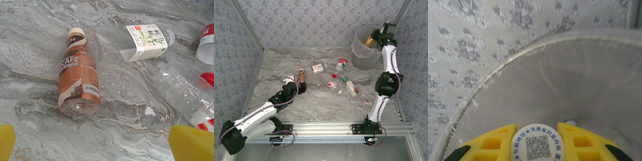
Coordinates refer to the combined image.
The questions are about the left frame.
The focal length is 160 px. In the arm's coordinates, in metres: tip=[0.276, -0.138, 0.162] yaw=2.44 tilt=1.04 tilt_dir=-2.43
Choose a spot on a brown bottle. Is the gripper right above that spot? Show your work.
Brown bottle: pixel (78, 80)
Where the gripper would land: (64, 156)
Error right in the picture ≈ 0.004 m
Error up in the picture ≈ 0.085 m
Picture right, in the arm's axes = (cos(yaw), sin(yaw)) = (cos(2.44), sin(2.44)) = (-0.764, 0.645)
Picture up, in the arm's axes = (-sin(yaw), cos(yaw)) = (-0.645, -0.764)
Move = error right × picture right + error up × picture up = 0.004 × (-0.764, 0.645) + 0.085 × (-0.645, -0.764) = (-0.058, -0.062) m
New position = tip + move = (0.276, -0.138) + (-0.058, -0.062) = (0.218, -0.200) m
Distance to move = √((-0.058)² + (-0.062)²) = 0.085 m
Lined up (within 0.02 m)? 0.085 ≥ 0.02, so no
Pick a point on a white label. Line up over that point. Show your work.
White label: pixel (139, 43)
Where the gripper would land: (64, 156)
Error right in the picture ≈ 0.116 m
Error up in the picture ≈ 0.185 m
Picture right, in the arm's axes = (cos(yaw), sin(yaw)) = (cos(2.44), sin(2.44)) = (-0.764, 0.645)
Picture up, in the arm's axes = (-sin(yaw), cos(yaw)) = (-0.645, -0.764)
Move = error right × picture right + error up × picture up = 0.116 × (-0.764, 0.645) + 0.185 × (-0.645, -0.764) = (-0.208, -0.067) m
New position = tip + move = (0.276, -0.138) + (-0.208, -0.067) = (0.068, -0.205) m
Distance to move = √((-0.208)² + (-0.067)²) = 0.219 m
Lined up to begin with (within 0.02 m)? 0.219 ≥ 0.02, so no
